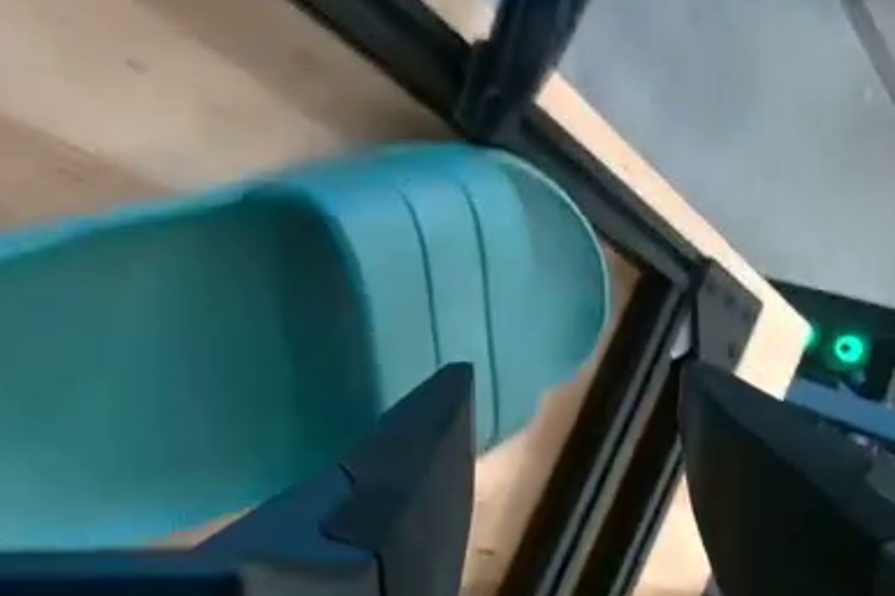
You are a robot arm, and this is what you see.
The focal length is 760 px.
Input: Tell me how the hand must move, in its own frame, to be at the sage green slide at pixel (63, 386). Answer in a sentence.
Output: In gripper coordinates, the offset from the fingertips to the sage green slide at pixel (63, 386) is 13 cm to the left, 4 cm down and 7 cm forward.
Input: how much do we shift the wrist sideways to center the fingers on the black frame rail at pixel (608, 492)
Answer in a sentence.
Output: The sideways correction needed to align the end effector with the black frame rail at pixel (608, 492) is 3 cm to the right.
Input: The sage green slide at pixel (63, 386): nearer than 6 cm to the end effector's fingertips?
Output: nope
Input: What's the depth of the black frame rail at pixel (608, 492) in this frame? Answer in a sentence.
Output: The estimated depth of the black frame rail at pixel (608, 492) from the camera is 34 cm.
